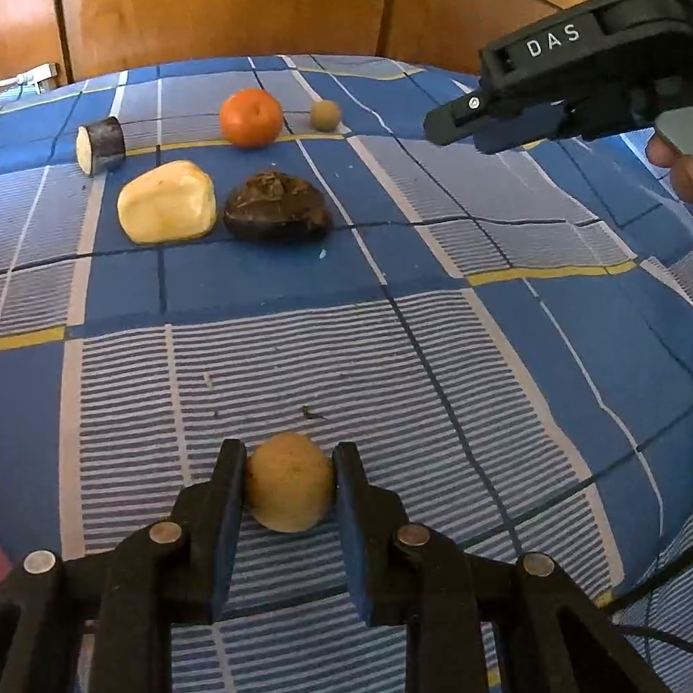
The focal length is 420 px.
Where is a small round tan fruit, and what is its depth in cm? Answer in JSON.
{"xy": [288, 490], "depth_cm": 10.3}
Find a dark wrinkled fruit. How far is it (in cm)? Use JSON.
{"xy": [276, 207], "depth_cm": 17.8}
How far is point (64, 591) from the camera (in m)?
0.062
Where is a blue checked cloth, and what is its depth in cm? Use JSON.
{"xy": [426, 362], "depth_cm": 15.5}
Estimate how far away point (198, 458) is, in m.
0.125
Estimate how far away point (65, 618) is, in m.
0.057
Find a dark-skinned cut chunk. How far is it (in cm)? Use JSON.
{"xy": [102, 144], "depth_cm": 20.9}
